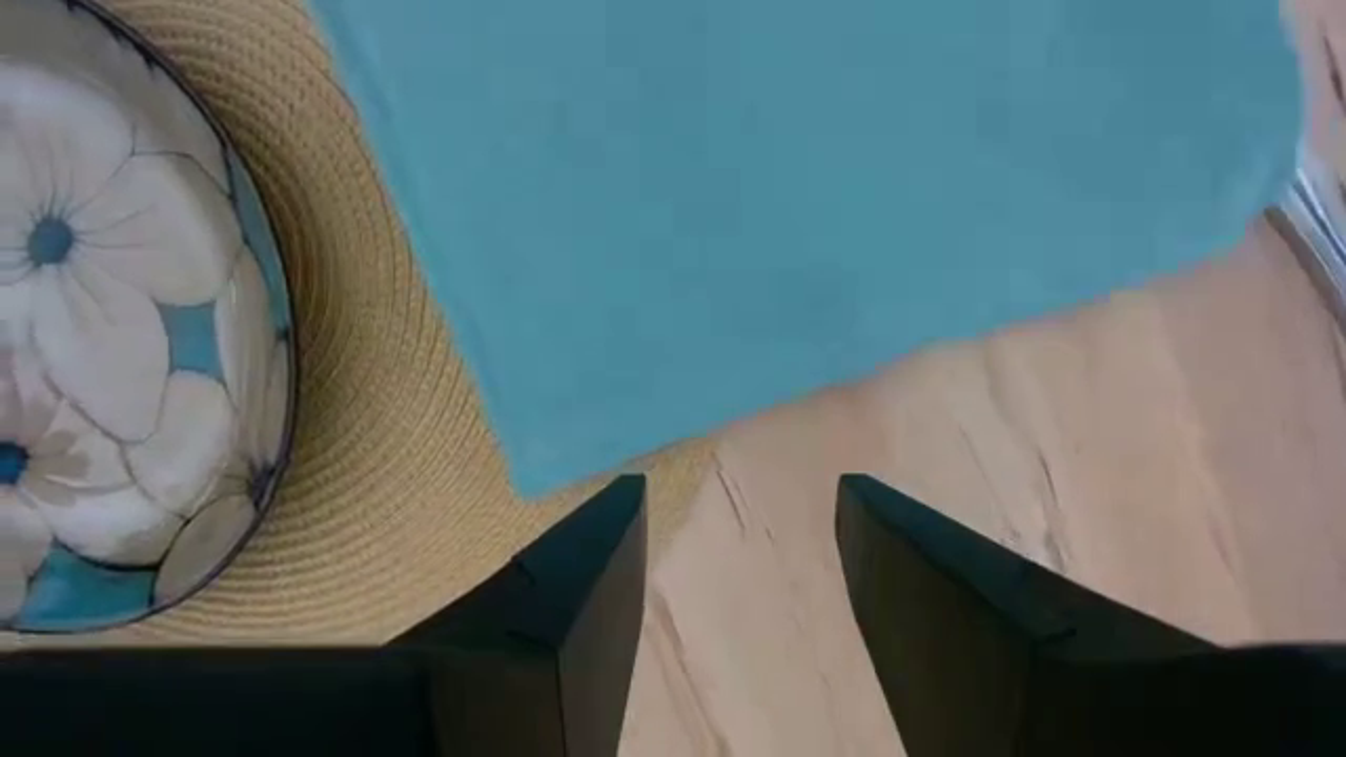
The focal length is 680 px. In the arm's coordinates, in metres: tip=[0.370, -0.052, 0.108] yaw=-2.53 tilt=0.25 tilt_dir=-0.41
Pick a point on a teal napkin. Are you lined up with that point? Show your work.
Teal napkin: pixel (741, 192)
Spot straight below the gripper: (756, 392)
Gap right in the picture: about -0.007 m
Gap up in the picture: about 0.062 m
Picture right, in the arm's axes = (cos(yaw), sin(yaw)) = (cos(-2.53), sin(-2.53)) = (-0.819, -0.574)
Picture up, in the arm's axes = (-sin(yaw), cos(yaw)) = (0.574, -0.819)
Move = gap right * picture right + gap up * picture up = -0.007 * (-0.819, -0.574) + 0.062 * (0.574, -0.819) = (0.041, -0.047) m
Goal = tip + move = (0.370, -0.052) + (0.041, -0.047) = (0.411, -0.099) m
Distance to move = sqrt(0.041^2 + (-0.047)^2) = 0.062 m
Lined up (within 0.02 m)? 0.062 >= 0.02, so no
